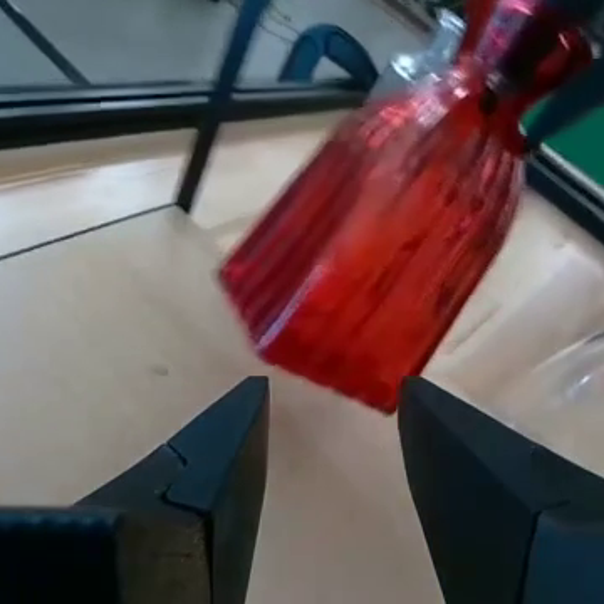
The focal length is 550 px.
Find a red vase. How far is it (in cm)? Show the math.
Location: (353, 270)
Endpoints: (330, 137), (499, 247)
Span in the image = √((499 - 330)² + (247 - 137)²) = 202 px
Actual span ≈ 5.7 cm
Distance = focal length × actual span / span in the image = 550 × 5.7 / 202 = 15.5 cm
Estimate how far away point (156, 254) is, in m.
0.21
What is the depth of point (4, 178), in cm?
26.9
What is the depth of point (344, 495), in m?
0.17
